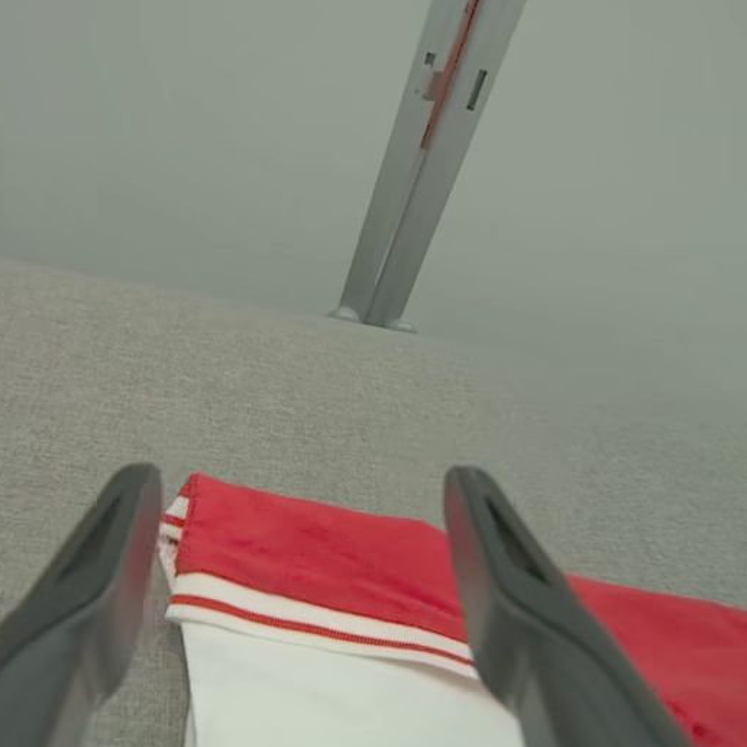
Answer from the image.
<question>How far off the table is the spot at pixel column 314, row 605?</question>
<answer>~2 cm</answer>
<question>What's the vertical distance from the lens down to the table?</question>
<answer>~21 cm</answer>
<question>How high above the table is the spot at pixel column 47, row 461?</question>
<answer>~0 cm</answer>
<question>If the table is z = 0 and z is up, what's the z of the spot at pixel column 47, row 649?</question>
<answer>~14 cm</answer>
